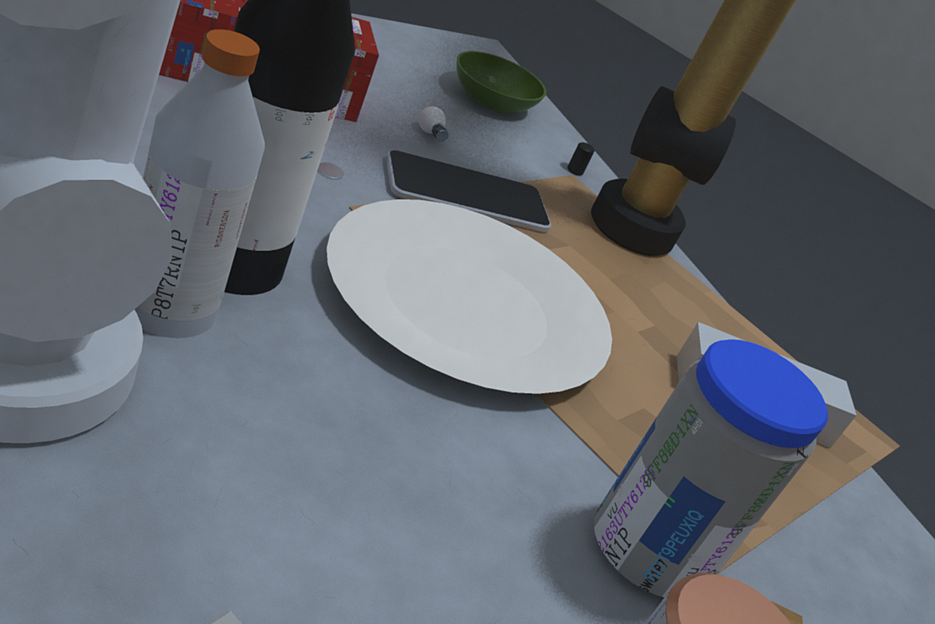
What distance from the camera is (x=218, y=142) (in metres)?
0.58

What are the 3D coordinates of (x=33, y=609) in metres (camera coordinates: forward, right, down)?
(0.478, -0.205, 0.140)

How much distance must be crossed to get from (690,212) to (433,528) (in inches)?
90.69

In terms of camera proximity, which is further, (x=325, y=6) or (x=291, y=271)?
(x=291, y=271)

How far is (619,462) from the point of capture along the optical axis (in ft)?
2.37

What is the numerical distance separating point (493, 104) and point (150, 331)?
56.7cm

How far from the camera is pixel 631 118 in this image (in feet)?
10.48

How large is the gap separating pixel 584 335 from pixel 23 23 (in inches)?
19.90

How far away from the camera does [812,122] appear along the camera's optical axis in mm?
3735

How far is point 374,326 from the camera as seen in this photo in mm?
715

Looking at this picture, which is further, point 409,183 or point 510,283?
point 409,183

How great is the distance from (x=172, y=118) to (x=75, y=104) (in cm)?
12.2

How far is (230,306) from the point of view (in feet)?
2.31

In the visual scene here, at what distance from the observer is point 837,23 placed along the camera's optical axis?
3.59 metres

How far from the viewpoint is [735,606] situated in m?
0.49

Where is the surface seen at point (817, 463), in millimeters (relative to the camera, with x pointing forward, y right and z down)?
(813, 280, 122)

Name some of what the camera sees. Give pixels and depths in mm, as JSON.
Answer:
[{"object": "plate", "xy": [469, 296], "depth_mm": 813}, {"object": "bottle", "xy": [203, 183], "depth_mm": 592}]
